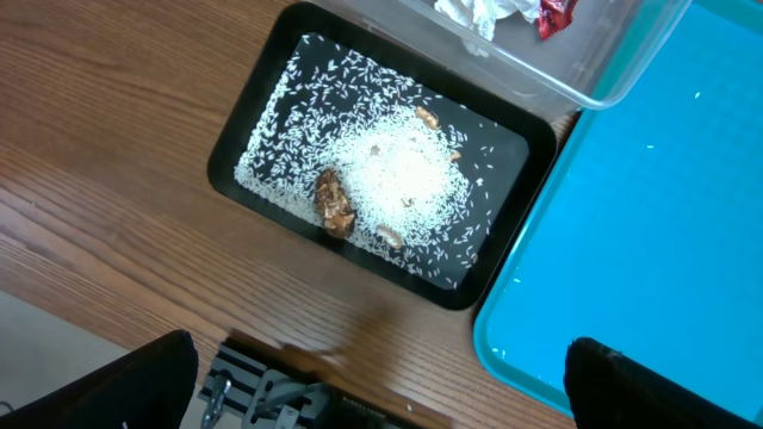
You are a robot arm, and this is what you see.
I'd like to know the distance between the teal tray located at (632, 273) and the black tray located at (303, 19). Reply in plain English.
Close to 0.393 m.
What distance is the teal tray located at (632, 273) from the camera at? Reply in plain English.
The camera is 0.370 m from the teal tray located at (632, 273).
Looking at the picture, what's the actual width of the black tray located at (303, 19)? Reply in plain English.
I'd estimate 0.196 m.
